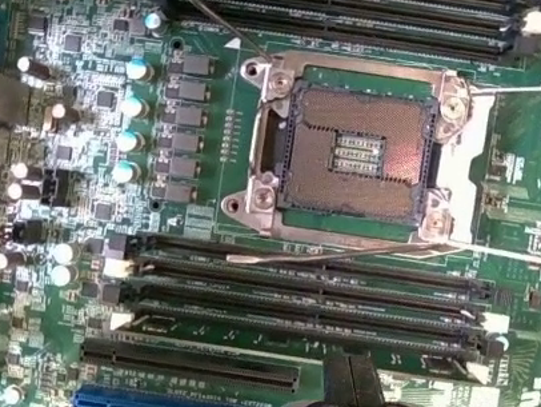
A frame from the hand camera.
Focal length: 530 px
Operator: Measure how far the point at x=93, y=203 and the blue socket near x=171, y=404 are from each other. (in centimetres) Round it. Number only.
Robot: 9
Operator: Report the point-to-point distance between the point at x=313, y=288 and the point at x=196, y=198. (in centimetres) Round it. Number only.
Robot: 6
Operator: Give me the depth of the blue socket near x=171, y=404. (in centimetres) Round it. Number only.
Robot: 22
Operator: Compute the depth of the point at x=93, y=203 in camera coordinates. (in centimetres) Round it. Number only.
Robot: 22
